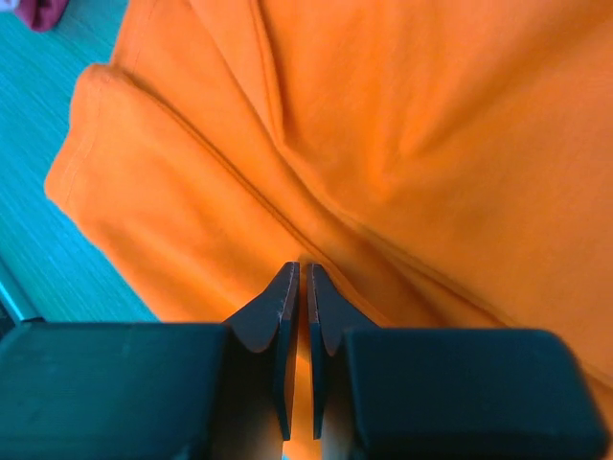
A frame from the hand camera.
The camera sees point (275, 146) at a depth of 16.1 cm.
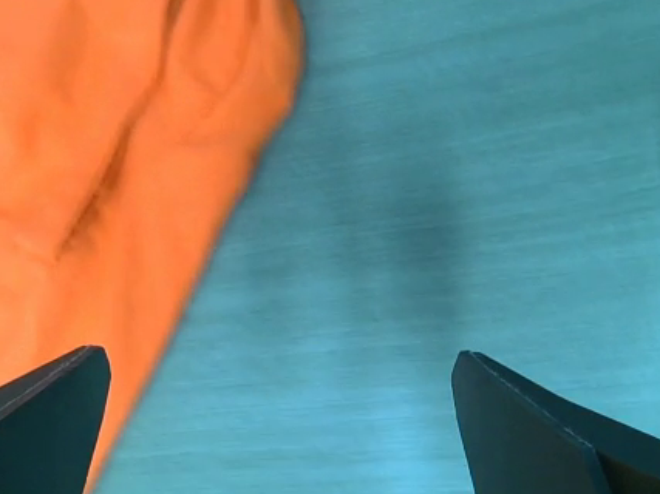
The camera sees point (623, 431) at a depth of 9.3 cm.
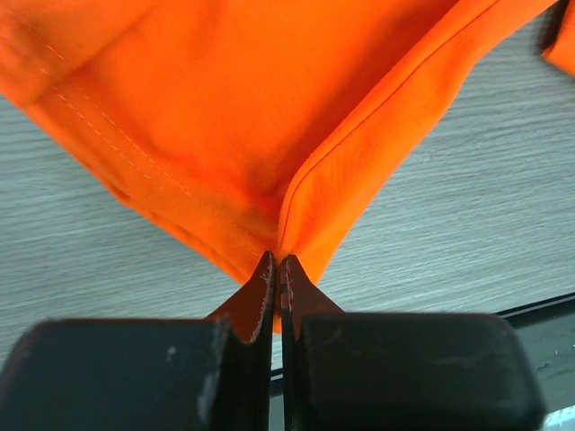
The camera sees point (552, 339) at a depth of 26.5 cm.
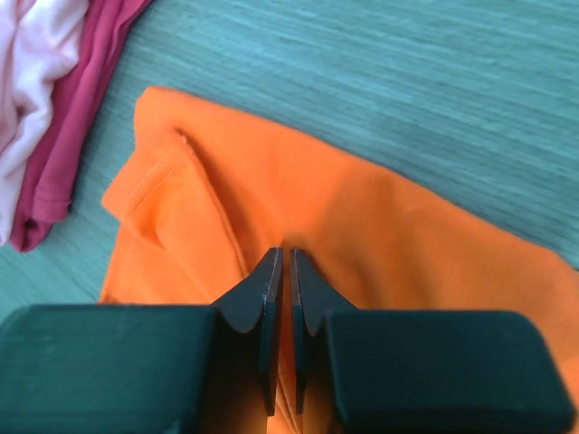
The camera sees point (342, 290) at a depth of 14.2 cm.
